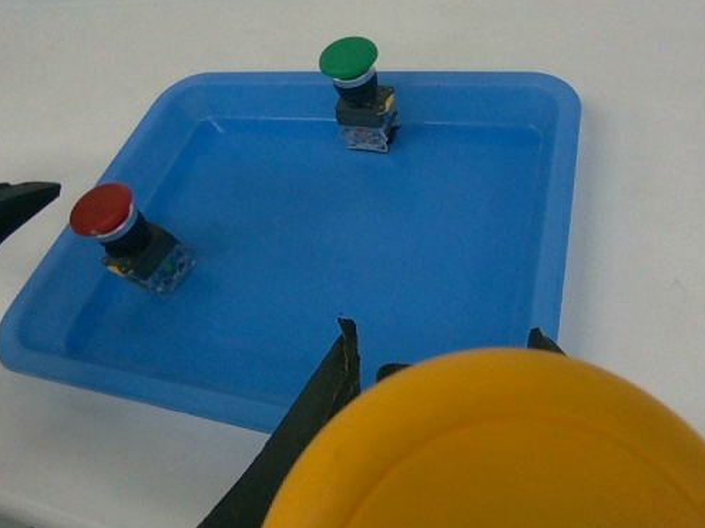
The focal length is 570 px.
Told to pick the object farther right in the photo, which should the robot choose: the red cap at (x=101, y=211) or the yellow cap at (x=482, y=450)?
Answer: the yellow cap
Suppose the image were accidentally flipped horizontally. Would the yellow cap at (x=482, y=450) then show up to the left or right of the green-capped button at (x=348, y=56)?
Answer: left
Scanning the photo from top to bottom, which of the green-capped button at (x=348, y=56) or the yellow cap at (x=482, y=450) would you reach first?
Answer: the green-capped button
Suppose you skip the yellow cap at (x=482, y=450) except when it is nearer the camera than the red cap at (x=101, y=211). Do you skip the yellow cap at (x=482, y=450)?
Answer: no
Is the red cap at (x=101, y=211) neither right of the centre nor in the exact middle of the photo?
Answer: yes
